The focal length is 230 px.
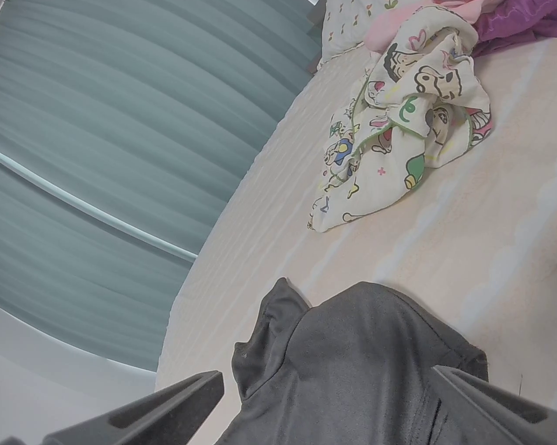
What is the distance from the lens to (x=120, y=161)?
1.288 m

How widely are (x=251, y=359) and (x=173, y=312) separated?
46.14 inches

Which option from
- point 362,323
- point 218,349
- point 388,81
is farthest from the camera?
point 218,349

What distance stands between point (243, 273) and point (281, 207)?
0.155 metres

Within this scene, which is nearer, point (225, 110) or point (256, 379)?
point (256, 379)

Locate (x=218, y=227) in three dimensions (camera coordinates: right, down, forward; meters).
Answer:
(-0.277, 0.020, 1.063)

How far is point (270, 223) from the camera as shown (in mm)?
467

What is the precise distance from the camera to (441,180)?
0.165 m

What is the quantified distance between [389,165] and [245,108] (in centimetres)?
133.7

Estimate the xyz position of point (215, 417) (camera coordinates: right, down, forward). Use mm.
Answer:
(-118, 312, 290)

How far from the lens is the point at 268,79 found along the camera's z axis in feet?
4.236

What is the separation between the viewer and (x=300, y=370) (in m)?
0.181

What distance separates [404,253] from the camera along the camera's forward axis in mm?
164

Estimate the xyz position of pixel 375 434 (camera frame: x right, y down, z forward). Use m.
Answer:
(0.056, 0.132, 0.095)

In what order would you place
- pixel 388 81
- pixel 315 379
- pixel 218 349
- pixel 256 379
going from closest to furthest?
pixel 315 379 → pixel 388 81 → pixel 256 379 → pixel 218 349

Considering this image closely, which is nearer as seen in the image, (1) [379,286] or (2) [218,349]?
(1) [379,286]

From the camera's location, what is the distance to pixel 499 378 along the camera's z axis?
0.064 metres

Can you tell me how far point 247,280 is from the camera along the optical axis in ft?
1.394

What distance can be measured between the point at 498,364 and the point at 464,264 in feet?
0.222

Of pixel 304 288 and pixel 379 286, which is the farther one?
pixel 304 288

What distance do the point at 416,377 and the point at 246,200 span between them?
75.0 cm

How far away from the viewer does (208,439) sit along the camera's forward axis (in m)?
0.276

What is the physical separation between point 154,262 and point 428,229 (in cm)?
178.3
